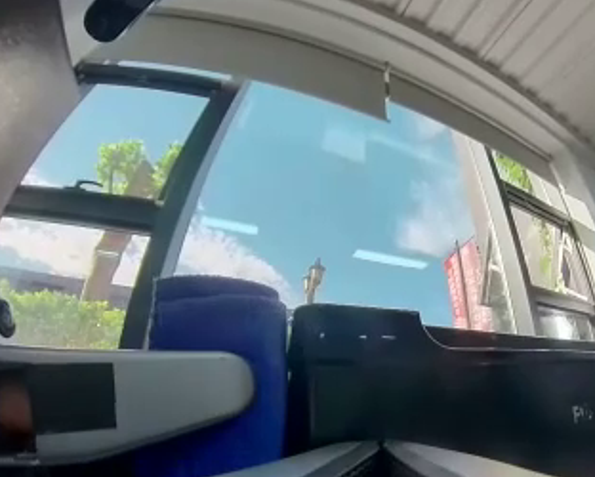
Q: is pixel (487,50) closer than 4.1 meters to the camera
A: yes
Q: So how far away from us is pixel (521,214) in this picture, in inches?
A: It's 70.1 inches away.
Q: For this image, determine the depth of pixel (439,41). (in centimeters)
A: Close to 182.1 centimeters.
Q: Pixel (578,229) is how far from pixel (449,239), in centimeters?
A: It's about 141.7 centimeters.
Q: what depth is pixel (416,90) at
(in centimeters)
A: Approximately 191.7 centimeters.
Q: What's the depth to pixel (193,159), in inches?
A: Depth: 47.5 inches.
